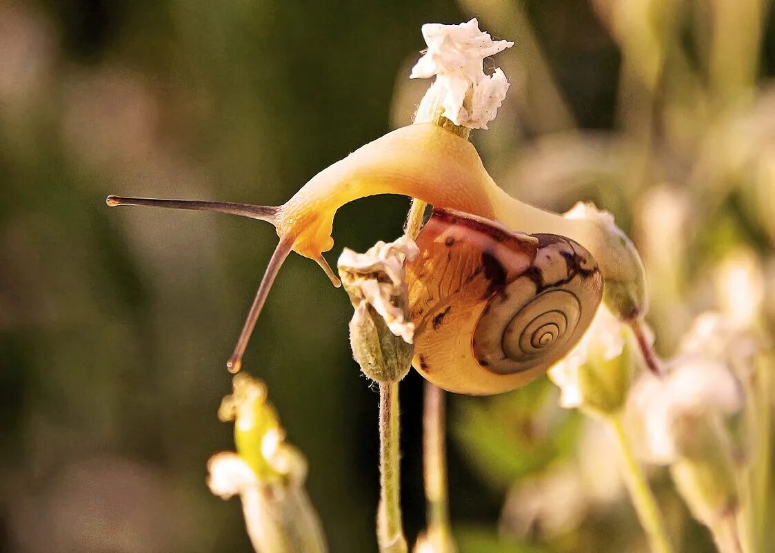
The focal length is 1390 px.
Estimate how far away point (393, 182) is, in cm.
9.0
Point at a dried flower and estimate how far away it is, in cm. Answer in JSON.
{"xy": [698, 417], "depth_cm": 11.5}
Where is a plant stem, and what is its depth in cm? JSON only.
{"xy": [389, 473], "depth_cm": 9.2}
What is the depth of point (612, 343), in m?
0.11
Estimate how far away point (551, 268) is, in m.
0.09
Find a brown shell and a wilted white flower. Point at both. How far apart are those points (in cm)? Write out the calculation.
Brown shell: at (495, 302), depth ≈ 9.1 cm
Wilted white flower: at (264, 473), depth ≈ 11.3 cm
Offset in the image plane ≈ 2.2 cm
Depth offset = 11.3 - 9.1 = 2.2 cm
Total distance = sqrt(offset in the image plane^2 + depth offset^2) = sqrt(2.2^2 + 2.2^2) = 3.1 cm
